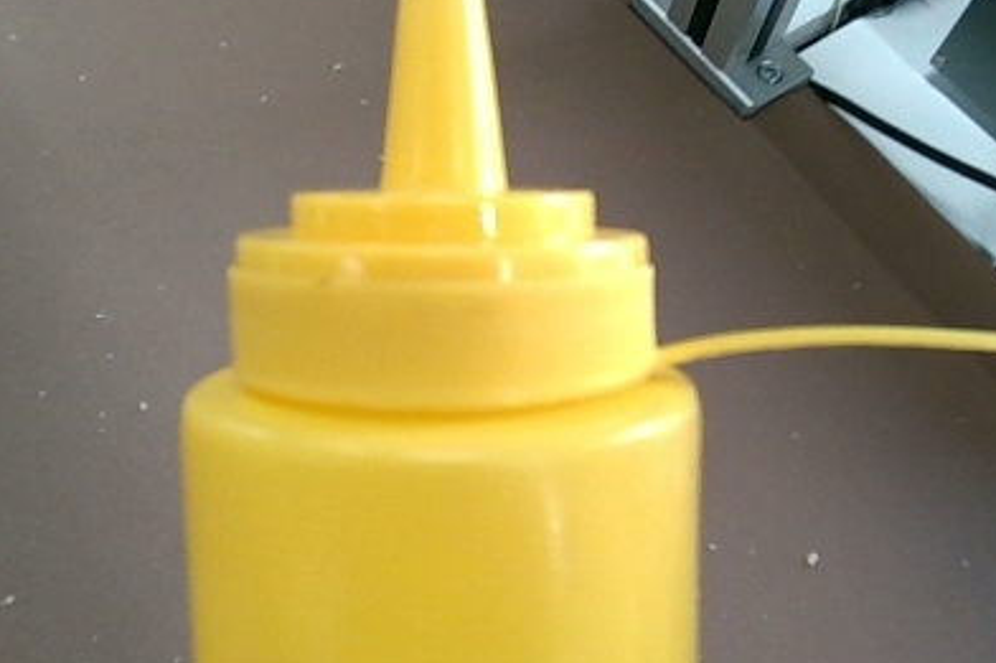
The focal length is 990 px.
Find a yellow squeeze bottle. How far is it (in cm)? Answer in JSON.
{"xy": [438, 453], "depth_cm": 7.7}
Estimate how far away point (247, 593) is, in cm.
8.2
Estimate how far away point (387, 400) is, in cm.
7.9
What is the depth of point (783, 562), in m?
0.337
